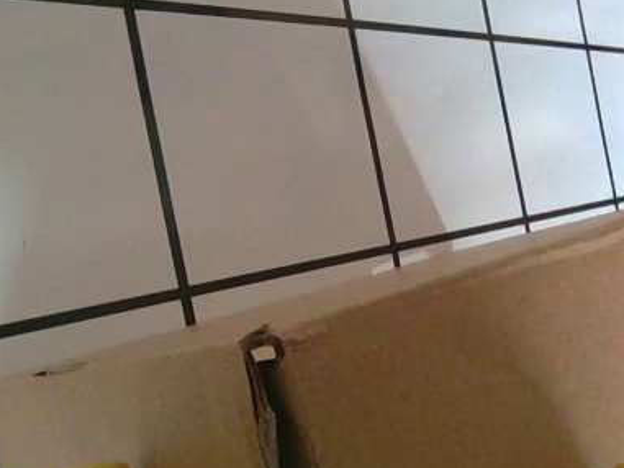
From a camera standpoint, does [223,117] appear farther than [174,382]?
Yes

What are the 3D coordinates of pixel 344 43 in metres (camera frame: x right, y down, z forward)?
(0.014, -0.082, 0.282)

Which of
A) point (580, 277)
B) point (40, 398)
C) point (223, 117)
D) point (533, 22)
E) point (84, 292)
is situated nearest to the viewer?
point (580, 277)

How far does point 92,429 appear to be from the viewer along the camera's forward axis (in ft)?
0.371

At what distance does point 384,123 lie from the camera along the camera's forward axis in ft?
0.951

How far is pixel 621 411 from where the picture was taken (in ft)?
0.345

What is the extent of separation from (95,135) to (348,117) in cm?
10.7

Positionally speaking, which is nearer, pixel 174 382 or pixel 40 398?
pixel 174 382

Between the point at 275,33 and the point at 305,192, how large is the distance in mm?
64

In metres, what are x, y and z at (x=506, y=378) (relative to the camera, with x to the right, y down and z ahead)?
(0.028, 0.021, 0.090)

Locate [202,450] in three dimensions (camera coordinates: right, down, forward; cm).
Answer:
(-1.4, 2.7, 8.1)

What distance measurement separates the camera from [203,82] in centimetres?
23.9

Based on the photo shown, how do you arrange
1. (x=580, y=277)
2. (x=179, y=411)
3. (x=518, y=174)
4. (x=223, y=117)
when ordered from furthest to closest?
(x=518, y=174), (x=223, y=117), (x=580, y=277), (x=179, y=411)

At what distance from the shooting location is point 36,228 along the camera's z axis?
19.9 centimetres

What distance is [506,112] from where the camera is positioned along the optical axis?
1.133 ft

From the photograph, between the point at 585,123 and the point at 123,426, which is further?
the point at 585,123

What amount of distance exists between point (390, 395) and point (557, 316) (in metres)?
0.039

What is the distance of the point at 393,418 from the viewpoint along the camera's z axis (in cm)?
7.7

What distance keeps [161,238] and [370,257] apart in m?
0.093

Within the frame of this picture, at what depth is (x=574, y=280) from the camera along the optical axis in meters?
0.106

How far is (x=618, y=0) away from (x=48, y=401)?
0.448 meters

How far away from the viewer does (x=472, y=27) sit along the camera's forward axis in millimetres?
337

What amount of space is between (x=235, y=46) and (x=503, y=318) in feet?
0.608
